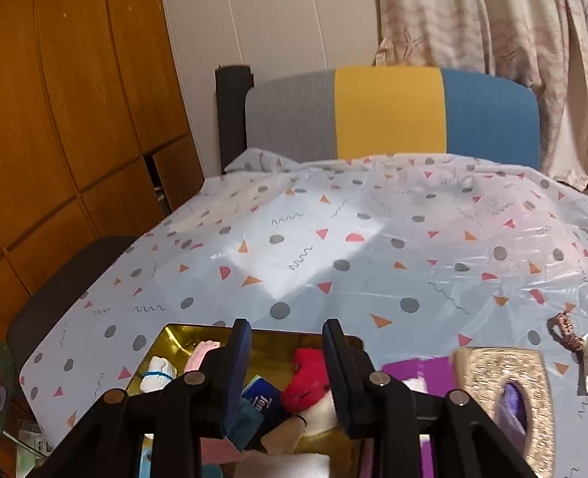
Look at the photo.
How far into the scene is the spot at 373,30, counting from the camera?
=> around 830 mm
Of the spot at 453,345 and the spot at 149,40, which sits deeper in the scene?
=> the spot at 149,40
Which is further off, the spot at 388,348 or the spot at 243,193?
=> the spot at 243,193
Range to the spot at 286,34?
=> around 959 mm
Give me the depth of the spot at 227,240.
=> around 564 mm
